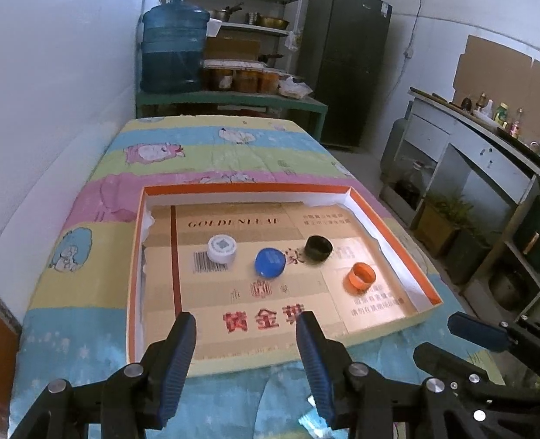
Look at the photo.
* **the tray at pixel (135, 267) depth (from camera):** 21.5 cm.
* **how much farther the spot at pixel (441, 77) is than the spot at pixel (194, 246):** 124.2 cm.
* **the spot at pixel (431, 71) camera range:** 158.7 cm.
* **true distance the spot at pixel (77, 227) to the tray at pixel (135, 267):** 13.7 cm.
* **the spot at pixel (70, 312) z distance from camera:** 18.1 cm.
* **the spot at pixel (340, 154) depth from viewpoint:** 220.0 cm.
